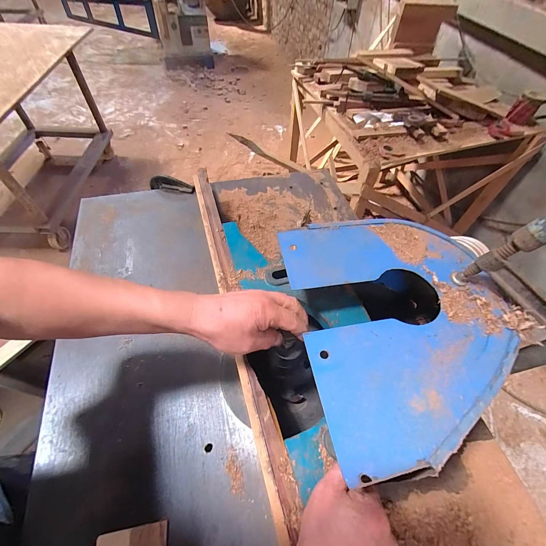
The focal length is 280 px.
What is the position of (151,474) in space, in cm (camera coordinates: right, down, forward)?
(-17.0, 28.2, 38.6)

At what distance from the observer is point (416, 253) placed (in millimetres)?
418

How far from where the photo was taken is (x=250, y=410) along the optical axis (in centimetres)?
34.8

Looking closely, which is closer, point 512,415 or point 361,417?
point 361,417

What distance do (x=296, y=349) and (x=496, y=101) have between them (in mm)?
1554

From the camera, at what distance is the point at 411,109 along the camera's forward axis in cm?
110.6

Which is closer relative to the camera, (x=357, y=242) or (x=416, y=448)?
(x=416, y=448)

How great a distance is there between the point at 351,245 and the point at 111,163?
6.947ft

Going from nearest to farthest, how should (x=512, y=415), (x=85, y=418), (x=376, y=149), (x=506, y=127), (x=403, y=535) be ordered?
(x=403, y=535) → (x=85, y=418) → (x=376, y=149) → (x=506, y=127) → (x=512, y=415)

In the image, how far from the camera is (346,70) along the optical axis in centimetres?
105.9

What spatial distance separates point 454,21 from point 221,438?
6.474 feet

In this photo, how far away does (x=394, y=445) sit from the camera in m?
0.26

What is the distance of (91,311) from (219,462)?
28.2 cm

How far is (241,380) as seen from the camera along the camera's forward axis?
37.1cm

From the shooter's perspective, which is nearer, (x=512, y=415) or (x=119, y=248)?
(x=119, y=248)

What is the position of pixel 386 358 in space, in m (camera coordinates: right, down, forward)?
(0.131, 0.098, 0.317)

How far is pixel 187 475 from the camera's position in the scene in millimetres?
386

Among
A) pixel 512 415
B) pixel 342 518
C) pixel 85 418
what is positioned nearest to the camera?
pixel 342 518

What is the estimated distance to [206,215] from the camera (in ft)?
1.76

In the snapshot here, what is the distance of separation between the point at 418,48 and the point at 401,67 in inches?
15.03

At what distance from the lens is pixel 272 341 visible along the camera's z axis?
333mm

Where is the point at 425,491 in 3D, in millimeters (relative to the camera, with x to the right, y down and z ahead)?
(215, 307, 389)

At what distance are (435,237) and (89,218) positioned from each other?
28.94 inches
